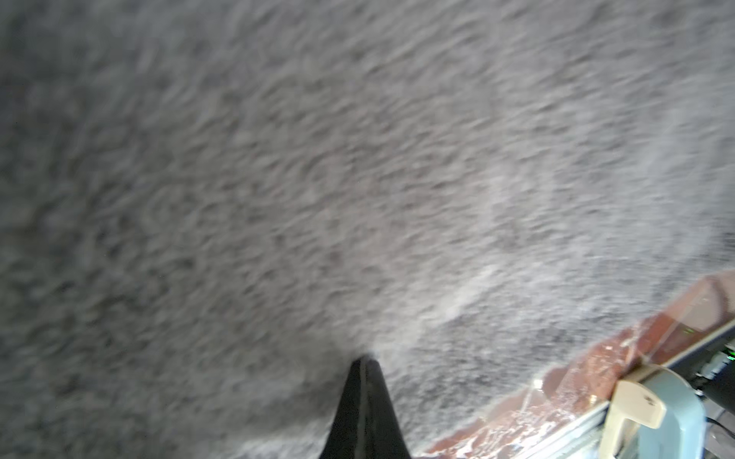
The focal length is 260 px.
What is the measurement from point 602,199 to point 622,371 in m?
0.283

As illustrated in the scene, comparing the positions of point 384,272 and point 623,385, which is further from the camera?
point 623,385

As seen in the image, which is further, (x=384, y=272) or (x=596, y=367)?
(x=596, y=367)

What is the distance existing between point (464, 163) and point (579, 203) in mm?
50

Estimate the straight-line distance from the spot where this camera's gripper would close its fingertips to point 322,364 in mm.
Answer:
17

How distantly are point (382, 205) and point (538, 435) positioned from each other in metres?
0.310

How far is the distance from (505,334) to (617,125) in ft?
0.271

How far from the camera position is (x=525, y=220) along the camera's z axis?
0.083m

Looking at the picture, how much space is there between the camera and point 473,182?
0.071 metres

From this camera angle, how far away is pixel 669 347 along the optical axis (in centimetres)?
27.8

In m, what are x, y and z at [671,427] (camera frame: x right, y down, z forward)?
(0.277, 0.169, 0.233)

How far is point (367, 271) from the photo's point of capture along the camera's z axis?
0.256 feet

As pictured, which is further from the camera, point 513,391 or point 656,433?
point 656,433

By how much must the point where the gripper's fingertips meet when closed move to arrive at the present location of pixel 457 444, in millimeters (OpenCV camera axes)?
(70, 104, 103)

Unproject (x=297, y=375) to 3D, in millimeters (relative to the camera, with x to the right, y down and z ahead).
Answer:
(-23, 46, 86)

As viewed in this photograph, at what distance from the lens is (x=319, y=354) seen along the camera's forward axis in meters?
0.086

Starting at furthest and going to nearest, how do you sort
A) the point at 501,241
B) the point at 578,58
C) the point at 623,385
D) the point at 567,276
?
the point at 623,385 → the point at 567,276 → the point at 501,241 → the point at 578,58

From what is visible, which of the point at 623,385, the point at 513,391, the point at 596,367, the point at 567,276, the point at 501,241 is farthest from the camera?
the point at 623,385

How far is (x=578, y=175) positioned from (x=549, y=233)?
19 millimetres

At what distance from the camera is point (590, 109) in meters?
0.072

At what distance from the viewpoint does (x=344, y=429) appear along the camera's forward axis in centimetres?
6.3

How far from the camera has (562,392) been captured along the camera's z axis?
0.228 meters

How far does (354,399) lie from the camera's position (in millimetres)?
73

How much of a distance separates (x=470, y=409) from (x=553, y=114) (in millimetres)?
135

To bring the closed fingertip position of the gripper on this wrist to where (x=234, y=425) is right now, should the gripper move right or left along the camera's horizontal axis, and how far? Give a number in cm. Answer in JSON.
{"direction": "left", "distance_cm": 4.3}

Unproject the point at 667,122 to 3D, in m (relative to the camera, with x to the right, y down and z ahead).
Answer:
(0.098, -0.032, 0.084)

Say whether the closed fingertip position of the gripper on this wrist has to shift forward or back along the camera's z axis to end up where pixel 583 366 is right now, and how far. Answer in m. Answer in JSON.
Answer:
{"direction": "forward", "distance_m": 0.127}
